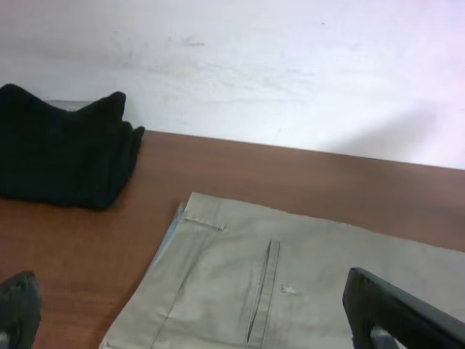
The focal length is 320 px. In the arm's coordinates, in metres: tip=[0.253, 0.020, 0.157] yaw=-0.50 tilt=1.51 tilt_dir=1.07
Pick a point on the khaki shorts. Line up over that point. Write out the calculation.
Khaki shorts: at (242, 286)
Where the gripper would land: below the image
Gap right in the image ≈ 0.067 m
Gap up in the image ≈ 0.152 m
Image right, in the arm's axes = (cos(yaw), sin(yaw)) = (cos(-0.50), sin(-0.50)) = (0.878, -0.479)
Image up, in the arm's axes = (-sin(yaw), cos(yaw)) = (0.479, 0.878)
Move = gap right * image right + gap up * image up = 0.067 * (0.878, -0.479) + 0.152 * (0.479, 0.878) = (0.132, 0.101) m
Target = tip + move = (0.253, 0.020) + (0.132, 0.101) = (0.385, 0.121) m
Distance to move = sqrt(0.132^2 + 0.101^2) = 0.166 m
Lined up before the move (within 0.02 m)? 0.166 >= 0.02, so no
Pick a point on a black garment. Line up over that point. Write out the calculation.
Black garment: at (22, 149)
Where the gripper would land: below the image
Gap right in the image ≈ -0.236 m
Gap up in the image ≈ 0.344 m
Image right, in the arm's axes = (cos(yaw), sin(yaw)) = (cos(-0.50), sin(-0.50)) = (0.878, -0.479)
Image up, in the arm's axes = (-sin(yaw), cos(yaw)) = (0.479, 0.878)
Move = gap right * image right + gap up * image up = -0.236 * (0.878, -0.479) + 0.344 * (0.479, 0.878) = (-0.042, 0.415) m
Target = tip + move = (0.253, 0.020) + (-0.042, 0.415) = (0.211, 0.435) m
Distance to move = sqrt((-0.042)^2 + 0.415^2) = 0.417 m
Lined up before the move (within 0.02 m)? 0.417 >= 0.02, so no
